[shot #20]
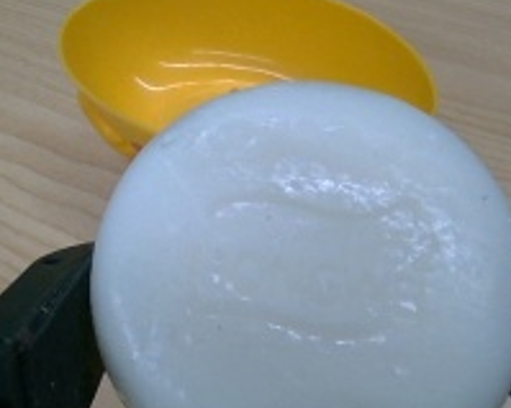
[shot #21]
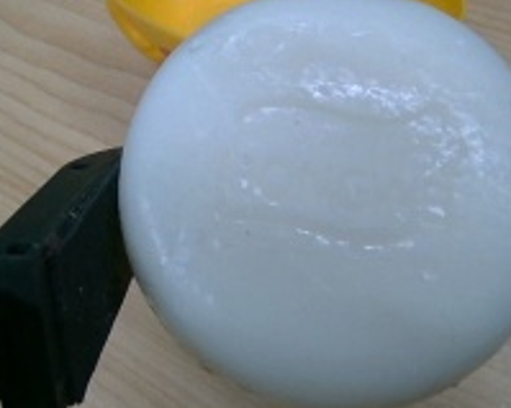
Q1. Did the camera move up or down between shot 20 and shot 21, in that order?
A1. down

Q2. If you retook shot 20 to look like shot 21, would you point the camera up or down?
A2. down

